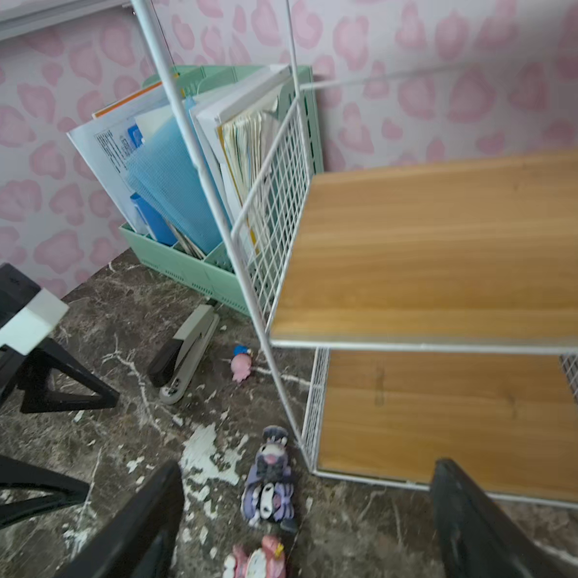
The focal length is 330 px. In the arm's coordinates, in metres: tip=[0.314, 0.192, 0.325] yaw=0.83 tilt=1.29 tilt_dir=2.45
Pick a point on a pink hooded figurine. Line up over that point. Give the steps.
Pink hooded figurine: at (242, 355)
Where the gripper would land: (326, 534)
Offset right in the picture ≈ -0.134 m
Offset up in the picture ≈ 0.254 m
Picture right, in the arm's axes = (cos(yaw), sin(yaw)) = (cos(0.83), sin(0.83)) = (0.675, 0.738)
Picture up, in the arm's axes = (-sin(yaw), cos(yaw)) = (-0.738, 0.675)
Move = offset right × picture right + offset up × picture up = -0.134 × (0.675, 0.738) + 0.254 × (-0.738, 0.675) = (-0.278, 0.073) m
Goal = tip + move = (0.314, 0.192) + (-0.278, 0.073) = (0.036, 0.265) m
Length of the move = √((-0.278)² + 0.073²) = 0.287 m
Lined up before moving (within 0.02 m)? 0.287 ≥ 0.02, so no
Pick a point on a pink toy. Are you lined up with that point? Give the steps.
Pink toy: at (271, 564)
Where the gripper would land: (326, 534)
Offset right in the picture ≈ -0.070 m
Offset up in the picture ≈ 0.026 m (measured in the arm's xy plane; from this camera angle, the point appears below the landing spot)
Picture right, in the arm's axes = (cos(yaw), sin(yaw)) = (cos(0.83), sin(0.83)) = (0.675, 0.738)
Picture up, in the arm's axes = (-sin(yaw), cos(yaw)) = (-0.738, 0.675)
Move = offset right × picture right + offset up × picture up = -0.070 × (0.675, 0.738) + 0.026 × (-0.738, 0.675) = (-0.066, -0.034) m
Goal = tip + move = (0.314, 0.192) + (-0.066, -0.034) = (0.248, 0.158) m
Length of the move = √((-0.066)² + (-0.034)²) = 0.074 m
Lined up (within 0.02 m)? 0.074 ≥ 0.02, so no
